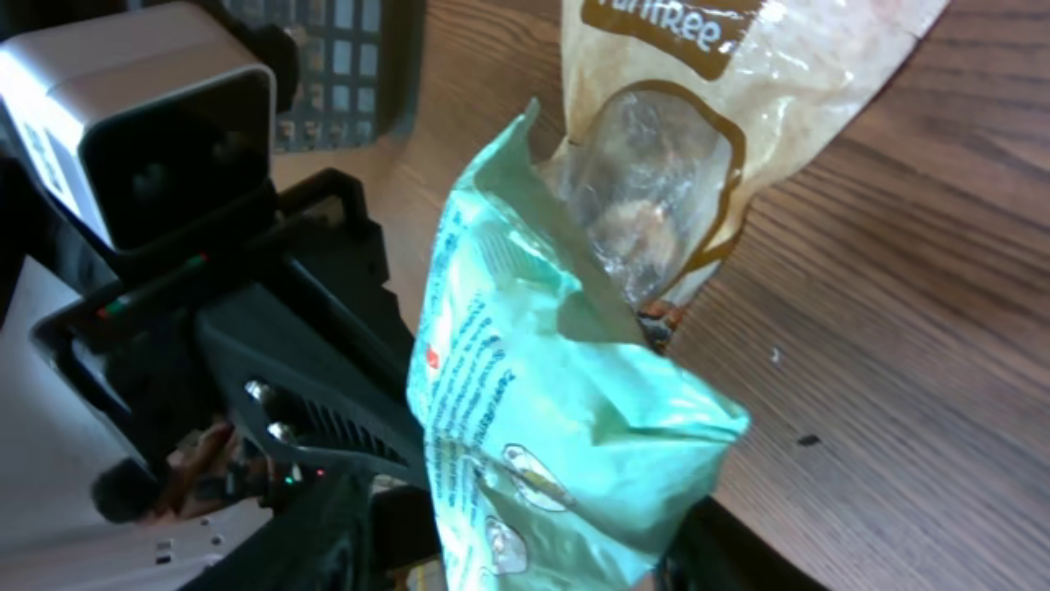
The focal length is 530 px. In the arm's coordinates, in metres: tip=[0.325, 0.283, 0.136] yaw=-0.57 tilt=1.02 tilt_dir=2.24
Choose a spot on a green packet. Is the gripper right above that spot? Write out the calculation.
Green packet: pixel (607, 465)
Spot straight below the gripper: (896, 367)
Gap right in the image: about 0.022 m, after correcting for the viewing angle (in raw pixels, the point is left of the landing spot)
Gap up in the image: about 0.013 m, after correcting for the viewing angle (in raw pixels, the point is below the landing spot)
Image right, in the arm's axes = (cos(yaw), sin(yaw)) = (cos(-0.57), sin(-0.57)) = (0.842, -0.540)
Image up, in the arm's axes = (-sin(yaw), cos(yaw)) = (0.540, 0.842)
Move = gap right * image right + gap up * image up = 0.022 * (0.842, -0.540) + 0.013 * (0.540, 0.842) = (0.026, -0.001) m
Goal = tip + move = (0.325, 0.283) + (0.026, -0.001) = (0.351, 0.282) m
Distance to move = sqrt(0.026^2 + (-0.001)^2) = 0.026 m
Lined up (within 0.02 m)? 0.026 >= 0.02, so no
